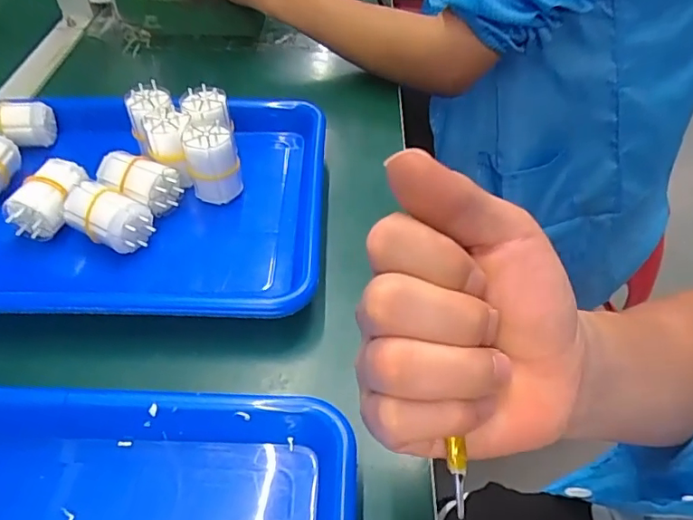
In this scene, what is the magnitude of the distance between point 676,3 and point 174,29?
57.3 centimetres

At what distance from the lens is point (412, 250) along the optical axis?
0.611 feet

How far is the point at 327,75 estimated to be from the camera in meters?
0.634

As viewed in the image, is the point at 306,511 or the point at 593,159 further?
the point at 593,159

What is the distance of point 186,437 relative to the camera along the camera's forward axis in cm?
30.7

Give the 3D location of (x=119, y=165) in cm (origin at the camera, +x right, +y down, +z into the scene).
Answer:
(-17.9, -7.5, 41.7)

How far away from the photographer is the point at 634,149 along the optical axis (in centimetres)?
66.0

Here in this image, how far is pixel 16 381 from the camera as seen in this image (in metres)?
0.361

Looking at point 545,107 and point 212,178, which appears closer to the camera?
point 212,178

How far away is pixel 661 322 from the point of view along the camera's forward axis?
31.5 cm

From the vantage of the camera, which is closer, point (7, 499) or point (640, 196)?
point (7, 499)

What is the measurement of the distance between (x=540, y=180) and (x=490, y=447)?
0.531m

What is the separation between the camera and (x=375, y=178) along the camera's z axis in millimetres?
584

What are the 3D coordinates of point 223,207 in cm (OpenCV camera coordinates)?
(-10.4, -4.5, 44.3)

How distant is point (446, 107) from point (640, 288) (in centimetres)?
51.2

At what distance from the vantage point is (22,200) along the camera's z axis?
385mm

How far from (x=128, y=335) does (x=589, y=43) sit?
0.554 metres

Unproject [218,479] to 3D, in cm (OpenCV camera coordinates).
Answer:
(-7.2, 12.4, 29.6)

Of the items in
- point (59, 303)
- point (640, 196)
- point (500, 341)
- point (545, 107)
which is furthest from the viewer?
point (640, 196)

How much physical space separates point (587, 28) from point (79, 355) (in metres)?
0.583

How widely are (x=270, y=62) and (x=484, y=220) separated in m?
0.528

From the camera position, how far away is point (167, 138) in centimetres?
41.5

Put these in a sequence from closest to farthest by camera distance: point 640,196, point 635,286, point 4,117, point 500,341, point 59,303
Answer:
point 500,341, point 59,303, point 4,117, point 640,196, point 635,286
